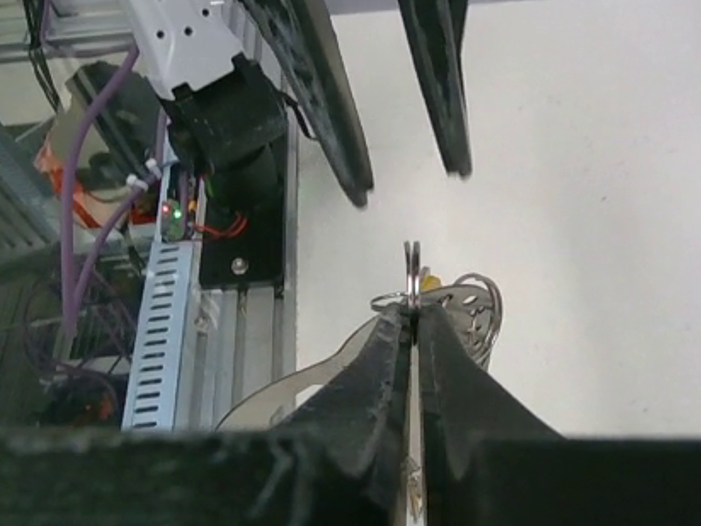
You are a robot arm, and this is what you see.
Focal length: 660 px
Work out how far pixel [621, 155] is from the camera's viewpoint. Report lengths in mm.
589 mm
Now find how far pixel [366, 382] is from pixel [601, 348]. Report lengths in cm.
43.8 cm
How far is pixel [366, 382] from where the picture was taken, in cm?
9.7 cm
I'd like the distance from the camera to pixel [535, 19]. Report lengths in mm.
705 mm
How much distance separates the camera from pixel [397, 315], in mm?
134 mm
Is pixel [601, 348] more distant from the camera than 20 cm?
Yes
